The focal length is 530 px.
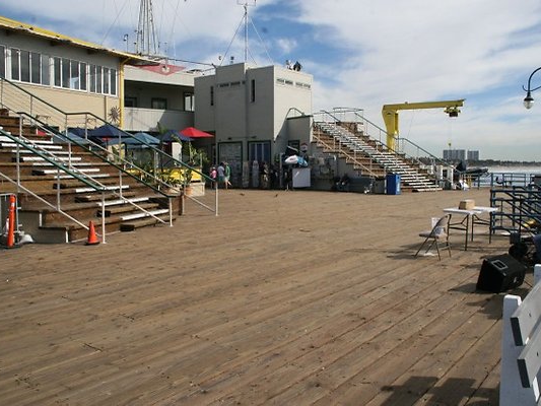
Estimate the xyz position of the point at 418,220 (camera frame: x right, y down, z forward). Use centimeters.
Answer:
(401, 48, 1436)

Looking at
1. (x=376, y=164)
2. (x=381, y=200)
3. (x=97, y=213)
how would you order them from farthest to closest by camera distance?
(x=376, y=164), (x=381, y=200), (x=97, y=213)

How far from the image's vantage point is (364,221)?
46.1 feet

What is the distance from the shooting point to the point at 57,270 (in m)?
7.76

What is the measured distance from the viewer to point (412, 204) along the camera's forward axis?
20.0 m

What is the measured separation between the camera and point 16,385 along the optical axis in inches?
151

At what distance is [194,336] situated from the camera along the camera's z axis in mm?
4904

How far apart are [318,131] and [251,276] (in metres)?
25.4

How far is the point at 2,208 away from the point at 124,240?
2.36 metres

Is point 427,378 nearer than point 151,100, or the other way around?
point 427,378

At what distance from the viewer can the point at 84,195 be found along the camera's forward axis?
12.2m

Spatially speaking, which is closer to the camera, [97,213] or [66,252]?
[66,252]

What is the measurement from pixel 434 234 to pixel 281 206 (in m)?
10.4

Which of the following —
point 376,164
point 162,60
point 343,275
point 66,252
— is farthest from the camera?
point 162,60

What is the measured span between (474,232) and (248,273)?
645 cm

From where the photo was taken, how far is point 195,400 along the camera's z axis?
358cm

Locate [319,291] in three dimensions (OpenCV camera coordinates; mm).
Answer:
(596, 1086, 6500)

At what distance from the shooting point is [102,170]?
14.8 meters

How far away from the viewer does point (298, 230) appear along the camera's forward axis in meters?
12.1

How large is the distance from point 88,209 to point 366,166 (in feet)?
67.9

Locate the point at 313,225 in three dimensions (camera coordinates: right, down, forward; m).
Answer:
(1.05, 0.56, 13.04)

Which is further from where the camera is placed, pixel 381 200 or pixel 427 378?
pixel 381 200

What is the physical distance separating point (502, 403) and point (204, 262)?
590 centimetres
